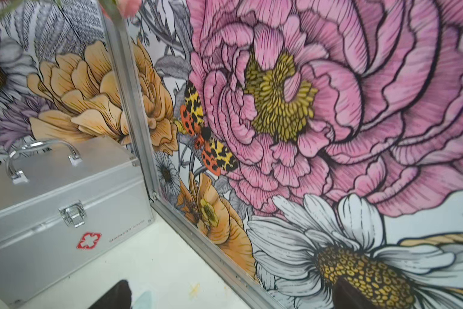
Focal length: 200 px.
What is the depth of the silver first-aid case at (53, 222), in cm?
35.5
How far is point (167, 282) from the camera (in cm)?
36.8
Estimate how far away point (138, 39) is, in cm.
39.7
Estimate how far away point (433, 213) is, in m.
0.17
